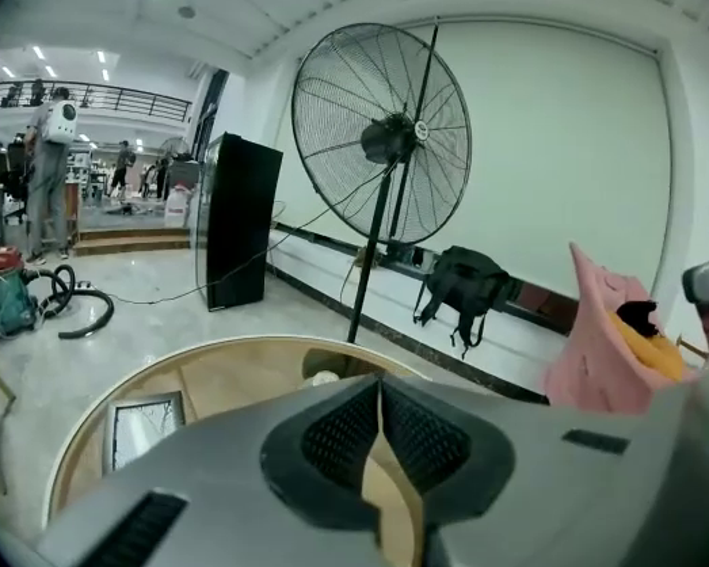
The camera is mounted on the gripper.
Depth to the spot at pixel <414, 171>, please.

27.7 in

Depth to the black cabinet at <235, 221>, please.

45.4 in

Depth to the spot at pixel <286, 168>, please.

82.4 in

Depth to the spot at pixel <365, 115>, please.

21.5 in

